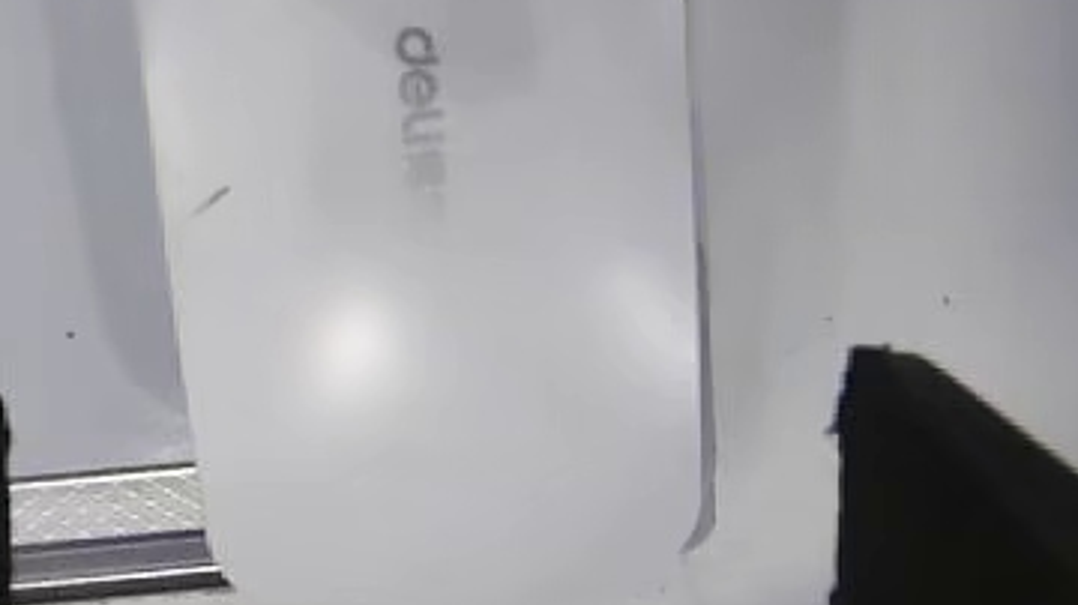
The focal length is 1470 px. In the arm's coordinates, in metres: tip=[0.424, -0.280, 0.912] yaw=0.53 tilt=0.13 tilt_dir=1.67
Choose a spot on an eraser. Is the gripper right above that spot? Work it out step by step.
Eraser: pixel (402, 49)
Going straight down, the gripper lands at: (385, 219)
Offset right in the image ≈ 0.002 m
Offset up in the image ≈ 0.020 m
Image right, in the arm's axes = (cos(yaw), sin(yaw)) = (cos(0.53), sin(0.53)) = (0.863, 0.506)
Image up, in the arm's axes = (-sin(yaw), cos(yaw)) = (-0.506, 0.863)
Move = offset right × image right + offset up × image up = 0.002 × (0.863, 0.506) + 0.020 × (-0.506, 0.863) = (-0.008, 0.018) m
Target = tip + move = (0.424, -0.280) + (-0.008, 0.018) = (0.416, -0.262) m
Length of the move = √((-0.008)² + 0.018²) = 0.01970 m
Lined up (within 0.02 m)? 0.01970 < 0.02, so yes
